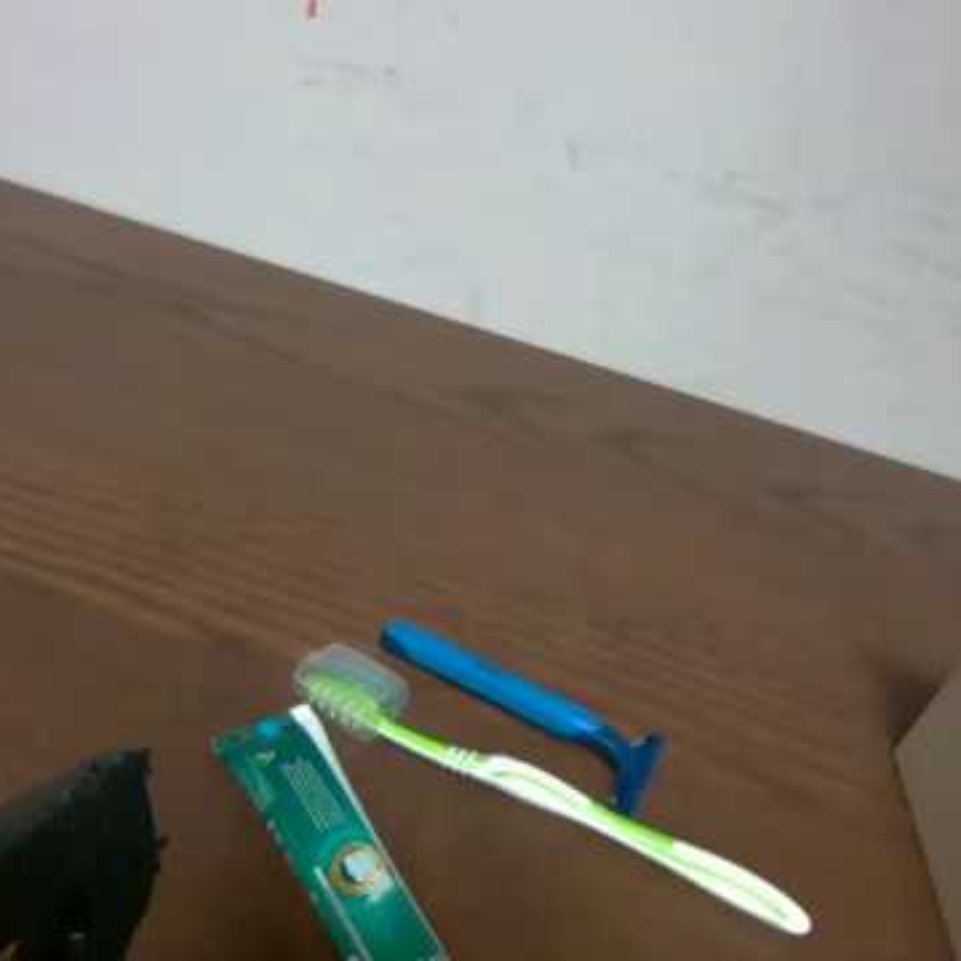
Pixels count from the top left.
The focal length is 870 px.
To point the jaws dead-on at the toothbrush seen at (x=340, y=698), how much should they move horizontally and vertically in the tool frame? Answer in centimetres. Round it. 7 cm to the left, 12 cm down
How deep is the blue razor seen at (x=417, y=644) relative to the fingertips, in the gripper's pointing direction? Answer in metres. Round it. about 0.20 m
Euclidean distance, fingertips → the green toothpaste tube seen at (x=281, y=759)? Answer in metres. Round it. about 0.20 m
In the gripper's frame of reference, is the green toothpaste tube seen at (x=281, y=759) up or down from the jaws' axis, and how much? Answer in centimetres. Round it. 12 cm down
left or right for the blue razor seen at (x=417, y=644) left
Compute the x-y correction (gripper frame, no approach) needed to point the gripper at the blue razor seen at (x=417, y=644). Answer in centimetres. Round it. 5 cm to the left, 13 cm down
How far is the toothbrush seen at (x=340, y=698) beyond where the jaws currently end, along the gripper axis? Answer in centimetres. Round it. about 16 cm
